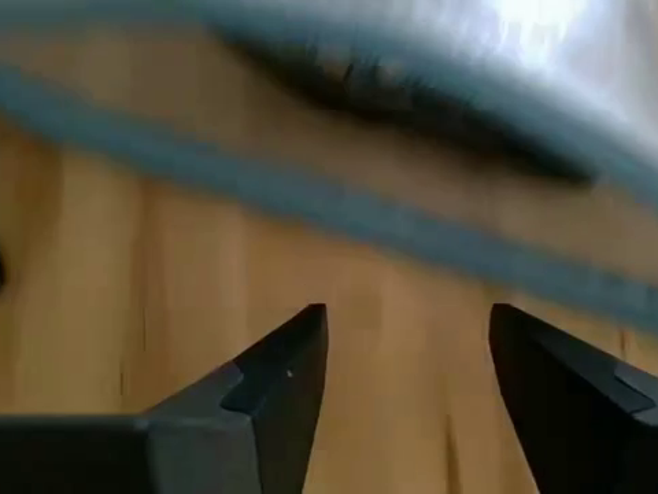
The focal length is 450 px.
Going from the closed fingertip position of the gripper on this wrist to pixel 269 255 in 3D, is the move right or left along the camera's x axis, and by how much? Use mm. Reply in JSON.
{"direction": "left", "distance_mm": 39}

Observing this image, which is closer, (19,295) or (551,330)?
(551,330)

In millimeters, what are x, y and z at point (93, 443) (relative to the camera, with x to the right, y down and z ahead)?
(-18, 15, 36)

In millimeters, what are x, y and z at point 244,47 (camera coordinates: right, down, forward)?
(-29, -69, 157)

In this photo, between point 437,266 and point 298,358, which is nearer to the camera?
point 298,358

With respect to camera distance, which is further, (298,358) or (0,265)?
(0,265)

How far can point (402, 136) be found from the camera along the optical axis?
0.151 m

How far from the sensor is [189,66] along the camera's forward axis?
0.514 feet

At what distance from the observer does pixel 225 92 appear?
155mm

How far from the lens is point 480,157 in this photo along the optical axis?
15.0 centimetres

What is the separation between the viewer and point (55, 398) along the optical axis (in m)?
0.138

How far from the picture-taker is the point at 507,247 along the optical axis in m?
0.144

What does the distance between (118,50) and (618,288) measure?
188 mm

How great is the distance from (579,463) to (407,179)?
0.100 metres

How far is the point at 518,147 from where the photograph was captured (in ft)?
0.489

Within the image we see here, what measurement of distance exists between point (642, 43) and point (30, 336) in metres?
0.234

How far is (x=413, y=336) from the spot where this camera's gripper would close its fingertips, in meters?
0.034

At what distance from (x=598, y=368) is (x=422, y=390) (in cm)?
7.5

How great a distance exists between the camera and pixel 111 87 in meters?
0.156

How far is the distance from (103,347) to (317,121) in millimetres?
98

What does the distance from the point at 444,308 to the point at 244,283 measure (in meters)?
0.064

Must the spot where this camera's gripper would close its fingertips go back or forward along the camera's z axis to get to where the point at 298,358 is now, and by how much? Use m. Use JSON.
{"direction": "back", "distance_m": 0.032}

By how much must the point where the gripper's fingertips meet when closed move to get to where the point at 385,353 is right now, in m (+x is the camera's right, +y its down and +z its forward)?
(-0.003, 0.014, 0.031)

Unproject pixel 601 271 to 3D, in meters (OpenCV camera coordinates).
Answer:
(0.092, 0.008, 0.142)

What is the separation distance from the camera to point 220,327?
0.141 metres
